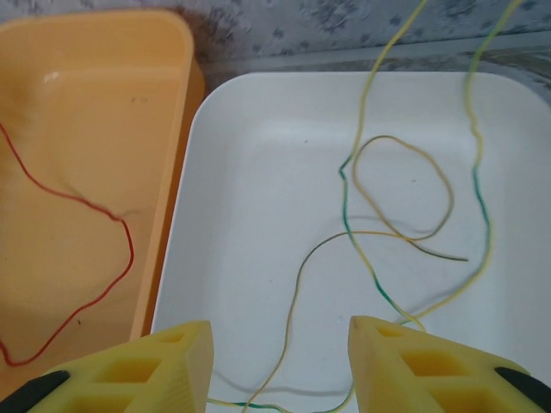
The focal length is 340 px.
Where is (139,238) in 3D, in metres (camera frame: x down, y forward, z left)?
(0.031, 0.325, 0.134)

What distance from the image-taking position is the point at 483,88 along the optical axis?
24.5 cm

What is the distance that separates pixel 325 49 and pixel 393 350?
35.6 centimetres

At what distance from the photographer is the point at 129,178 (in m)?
0.344

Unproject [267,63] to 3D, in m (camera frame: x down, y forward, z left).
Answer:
(-0.160, 0.374, 0.010)

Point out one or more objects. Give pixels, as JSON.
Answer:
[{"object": "dark red cable", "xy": [131, 252]}]

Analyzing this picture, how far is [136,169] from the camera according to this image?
34.5 cm

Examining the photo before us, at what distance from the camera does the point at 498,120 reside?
27.2 cm

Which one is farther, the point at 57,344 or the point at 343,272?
the point at 57,344

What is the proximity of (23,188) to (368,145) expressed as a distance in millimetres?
366

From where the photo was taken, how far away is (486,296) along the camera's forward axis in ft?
0.855

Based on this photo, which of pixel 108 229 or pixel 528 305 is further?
pixel 108 229

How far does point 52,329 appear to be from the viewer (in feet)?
1.049

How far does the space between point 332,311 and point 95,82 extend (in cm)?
35.6

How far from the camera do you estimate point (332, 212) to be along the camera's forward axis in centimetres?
29.9

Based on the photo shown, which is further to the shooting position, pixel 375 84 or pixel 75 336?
pixel 75 336

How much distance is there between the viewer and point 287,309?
286 mm

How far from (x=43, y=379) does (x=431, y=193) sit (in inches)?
11.42
